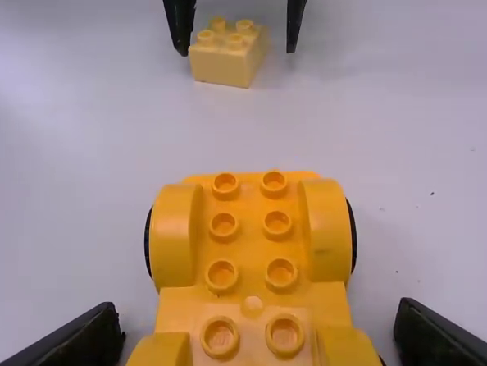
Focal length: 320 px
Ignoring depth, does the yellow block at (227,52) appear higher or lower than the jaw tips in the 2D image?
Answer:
higher
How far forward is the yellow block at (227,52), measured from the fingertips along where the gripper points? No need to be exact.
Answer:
0.11 m
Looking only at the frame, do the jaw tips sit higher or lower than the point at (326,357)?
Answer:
higher
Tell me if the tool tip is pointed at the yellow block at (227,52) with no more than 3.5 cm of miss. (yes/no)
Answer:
no
